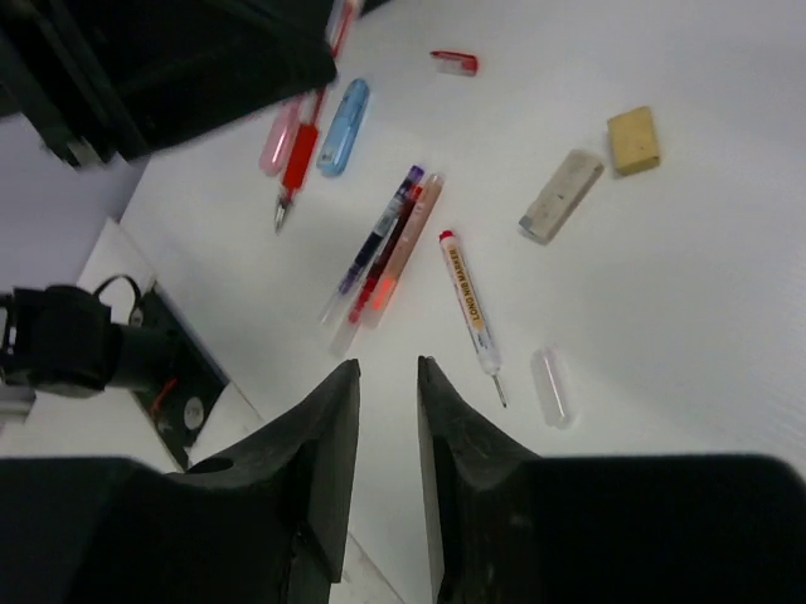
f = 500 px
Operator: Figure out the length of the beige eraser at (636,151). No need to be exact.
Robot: ~3cm
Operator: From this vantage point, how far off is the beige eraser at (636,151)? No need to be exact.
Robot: ~27cm
